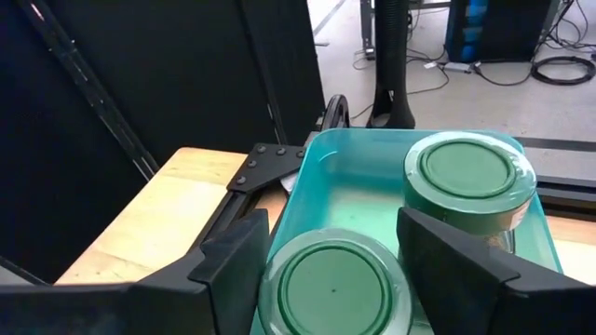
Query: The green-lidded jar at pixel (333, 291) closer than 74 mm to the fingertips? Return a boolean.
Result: True
